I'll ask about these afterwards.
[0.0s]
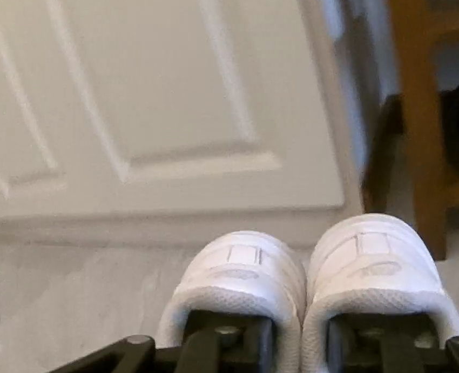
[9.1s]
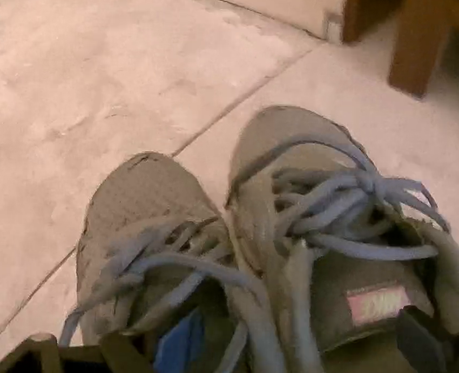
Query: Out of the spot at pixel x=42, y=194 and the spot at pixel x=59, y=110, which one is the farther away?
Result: the spot at pixel x=59, y=110
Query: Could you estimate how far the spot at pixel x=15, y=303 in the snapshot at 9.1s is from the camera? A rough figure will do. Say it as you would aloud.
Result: twenty-six centimetres
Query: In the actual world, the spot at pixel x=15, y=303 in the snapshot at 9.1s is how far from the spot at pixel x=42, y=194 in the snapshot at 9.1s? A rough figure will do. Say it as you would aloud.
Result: ten centimetres
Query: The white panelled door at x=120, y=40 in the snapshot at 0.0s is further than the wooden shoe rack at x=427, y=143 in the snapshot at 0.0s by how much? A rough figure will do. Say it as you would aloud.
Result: nine centimetres
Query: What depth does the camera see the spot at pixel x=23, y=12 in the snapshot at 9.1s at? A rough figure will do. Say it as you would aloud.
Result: fifty-five centimetres
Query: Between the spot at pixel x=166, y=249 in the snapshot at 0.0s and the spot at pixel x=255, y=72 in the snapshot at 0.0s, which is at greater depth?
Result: the spot at pixel x=166, y=249 in the snapshot at 0.0s
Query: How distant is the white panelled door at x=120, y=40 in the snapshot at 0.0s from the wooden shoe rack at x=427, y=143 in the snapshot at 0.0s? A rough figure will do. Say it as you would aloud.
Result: thirty-seven centimetres
